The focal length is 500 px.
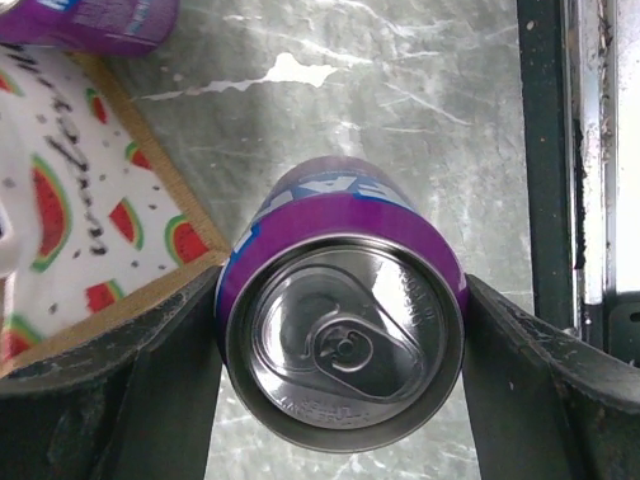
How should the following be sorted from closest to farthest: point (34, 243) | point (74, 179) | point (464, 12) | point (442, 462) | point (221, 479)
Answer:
point (34, 243) < point (74, 179) < point (464, 12) < point (442, 462) < point (221, 479)

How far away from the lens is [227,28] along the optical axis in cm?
27.9

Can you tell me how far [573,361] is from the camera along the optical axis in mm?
84

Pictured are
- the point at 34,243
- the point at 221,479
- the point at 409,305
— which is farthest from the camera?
the point at 221,479

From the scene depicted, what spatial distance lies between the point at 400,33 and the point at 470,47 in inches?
1.54

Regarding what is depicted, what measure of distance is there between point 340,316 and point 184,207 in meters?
0.214

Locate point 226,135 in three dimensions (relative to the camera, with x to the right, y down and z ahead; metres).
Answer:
(-0.055, -0.062, 0.296)

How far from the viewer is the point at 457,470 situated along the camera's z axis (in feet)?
1.097

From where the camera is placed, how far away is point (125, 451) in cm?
7.4

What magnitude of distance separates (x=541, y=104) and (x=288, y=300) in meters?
0.225

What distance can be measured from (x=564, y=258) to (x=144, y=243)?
0.791 feet

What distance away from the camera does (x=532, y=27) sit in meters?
0.261

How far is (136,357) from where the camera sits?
0.084 meters

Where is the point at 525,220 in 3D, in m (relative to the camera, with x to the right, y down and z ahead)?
(0.121, -0.012, 0.284)

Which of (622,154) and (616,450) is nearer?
(616,450)

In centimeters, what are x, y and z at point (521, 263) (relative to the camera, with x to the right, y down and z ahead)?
(12.1, 1.4, 29.1)

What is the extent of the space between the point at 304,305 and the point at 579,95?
23.3 centimetres

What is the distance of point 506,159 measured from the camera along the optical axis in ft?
0.908

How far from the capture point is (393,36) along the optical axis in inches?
10.55

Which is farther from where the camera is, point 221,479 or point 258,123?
point 221,479

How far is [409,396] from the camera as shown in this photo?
117 millimetres

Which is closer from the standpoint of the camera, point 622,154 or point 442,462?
point 622,154

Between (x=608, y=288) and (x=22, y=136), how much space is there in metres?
0.309
